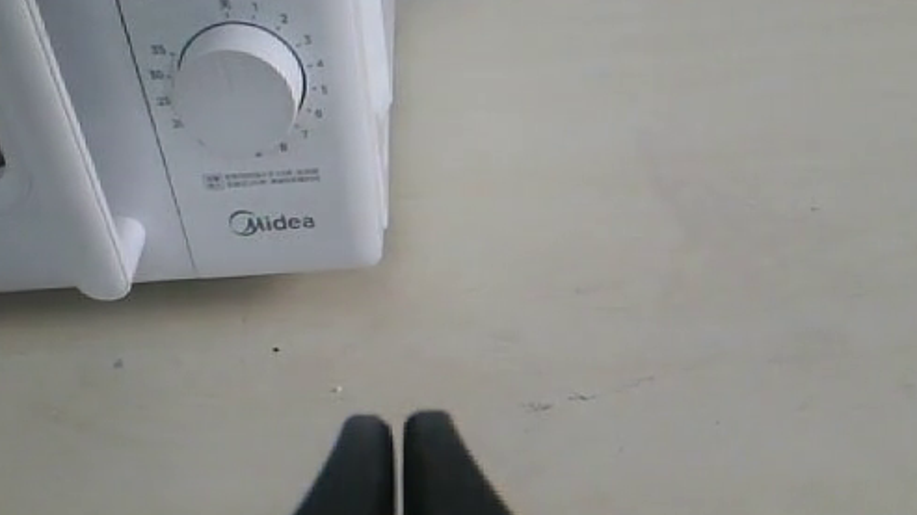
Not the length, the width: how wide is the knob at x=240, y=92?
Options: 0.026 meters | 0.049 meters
0.049 meters

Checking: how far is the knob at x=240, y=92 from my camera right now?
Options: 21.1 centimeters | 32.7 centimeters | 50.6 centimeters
32.7 centimeters

